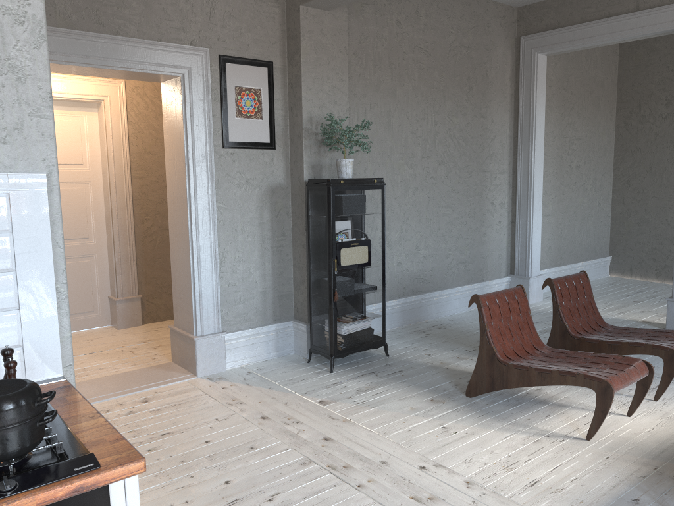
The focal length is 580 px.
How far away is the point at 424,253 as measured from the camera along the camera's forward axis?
5.88 meters

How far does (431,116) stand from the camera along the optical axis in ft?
18.9

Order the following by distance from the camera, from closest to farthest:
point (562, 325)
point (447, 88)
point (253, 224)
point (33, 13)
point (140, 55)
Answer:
point (33, 13), point (140, 55), point (562, 325), point (253, 224), point (447, 88)

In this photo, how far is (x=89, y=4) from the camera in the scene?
3.68m

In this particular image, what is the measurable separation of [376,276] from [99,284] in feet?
9.67

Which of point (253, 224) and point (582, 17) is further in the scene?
point (582, 17)

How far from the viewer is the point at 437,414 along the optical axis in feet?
12.0

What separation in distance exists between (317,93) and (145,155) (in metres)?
2.15

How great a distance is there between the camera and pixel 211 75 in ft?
13.9

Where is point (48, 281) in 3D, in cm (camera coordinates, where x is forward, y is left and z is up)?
(185, 100, -9)

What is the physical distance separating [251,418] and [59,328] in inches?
74.3

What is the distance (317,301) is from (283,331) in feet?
1.68

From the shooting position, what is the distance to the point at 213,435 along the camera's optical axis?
3390 mm

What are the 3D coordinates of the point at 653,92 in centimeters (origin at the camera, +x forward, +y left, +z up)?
(769, -385, 211)

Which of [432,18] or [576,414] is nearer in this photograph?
[576,414]

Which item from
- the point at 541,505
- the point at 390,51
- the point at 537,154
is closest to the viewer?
the point at 541,505

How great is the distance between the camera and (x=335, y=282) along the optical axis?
14.4 feet

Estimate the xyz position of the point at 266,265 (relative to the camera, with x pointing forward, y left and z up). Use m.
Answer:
(4.71, 0.77, -0.10)

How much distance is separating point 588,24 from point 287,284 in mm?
3964

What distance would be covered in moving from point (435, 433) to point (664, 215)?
230 inches

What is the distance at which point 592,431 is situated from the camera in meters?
3.25

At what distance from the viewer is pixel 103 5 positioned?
373 centimetres
